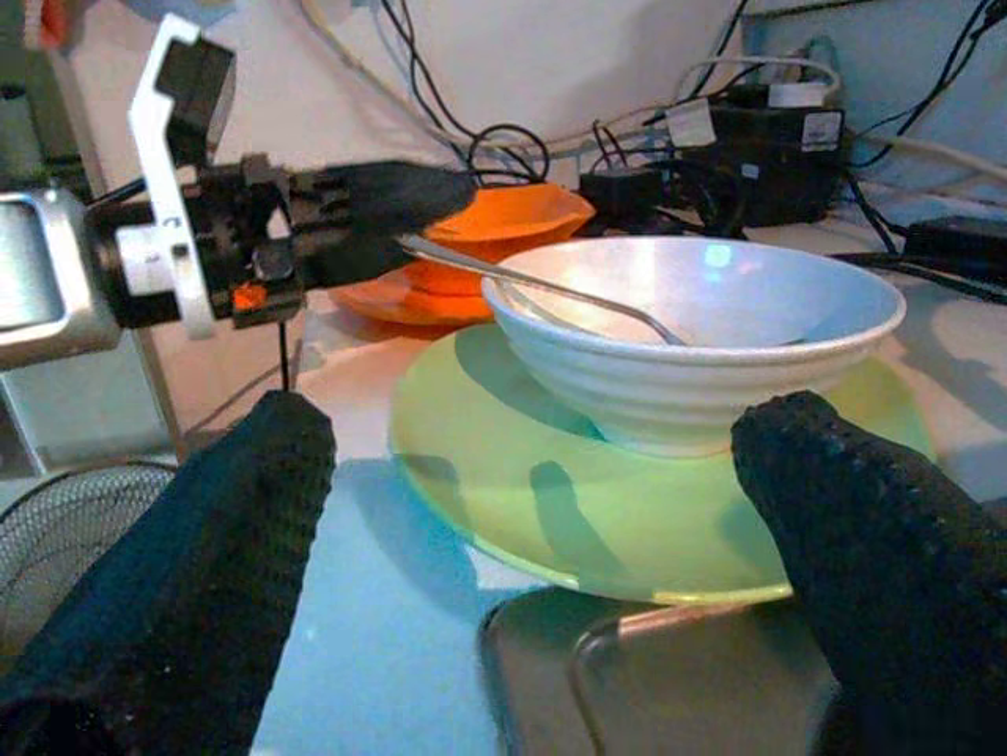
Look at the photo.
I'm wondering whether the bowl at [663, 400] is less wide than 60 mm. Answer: no
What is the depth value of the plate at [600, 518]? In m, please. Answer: approx. 0.202 m
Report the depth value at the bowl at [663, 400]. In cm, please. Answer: approx. 20.7 cm
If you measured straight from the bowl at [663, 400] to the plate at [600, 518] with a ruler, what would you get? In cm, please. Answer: approx. 4.4 cm
